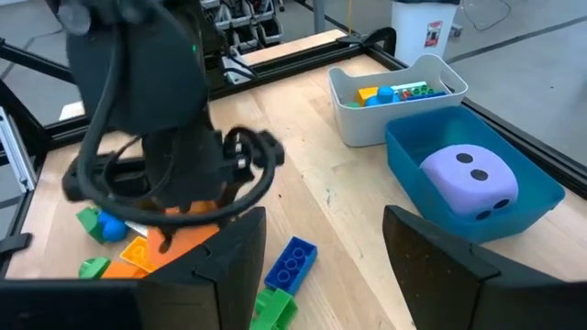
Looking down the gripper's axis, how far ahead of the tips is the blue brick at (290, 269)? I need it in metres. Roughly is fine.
0.17 m
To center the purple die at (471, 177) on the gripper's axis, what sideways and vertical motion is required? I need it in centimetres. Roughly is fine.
18 cm to the right / 6 cm down
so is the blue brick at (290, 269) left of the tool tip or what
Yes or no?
yes
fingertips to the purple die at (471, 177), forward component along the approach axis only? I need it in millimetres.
191 mm
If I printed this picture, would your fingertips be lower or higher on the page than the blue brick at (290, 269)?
higher
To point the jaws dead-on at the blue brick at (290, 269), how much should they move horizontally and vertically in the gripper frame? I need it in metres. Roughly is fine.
0.02 m to the left / 0.16 m down
